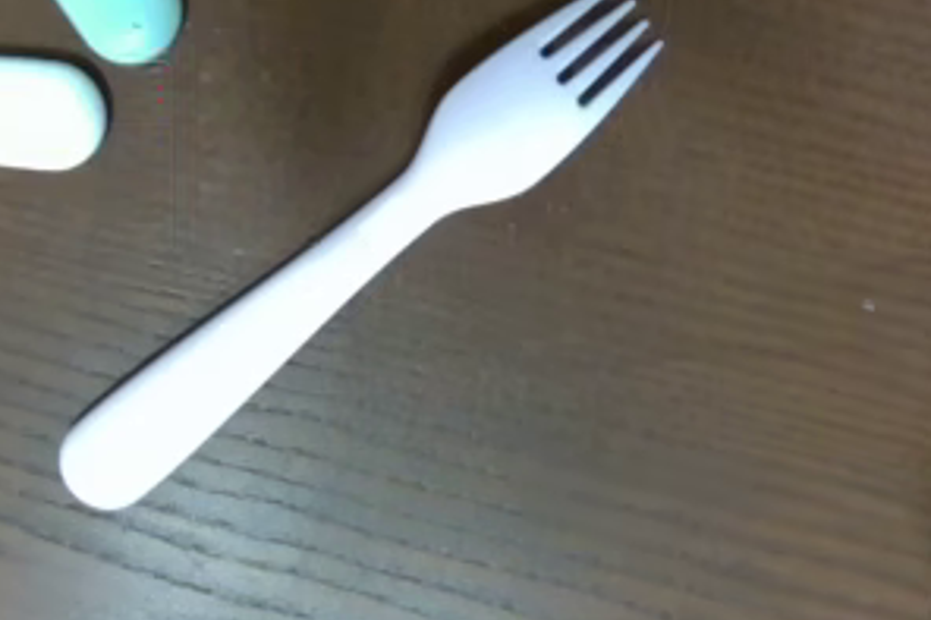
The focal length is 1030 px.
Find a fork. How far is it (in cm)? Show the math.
Pixel: (533, 99)
Edges: (70, 489), (625, 25)
Size in pixels = sqrt((625 - 70)**2 + (489 - 25)**2) = 723 px
True size ~ 15.7 cm
Depth = focal length * true size / size in pixels = 1030 * 15.7 / 723 = 22.4 cm
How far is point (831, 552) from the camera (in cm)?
23.6
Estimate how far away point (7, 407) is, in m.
0.23
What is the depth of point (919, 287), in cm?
22.1
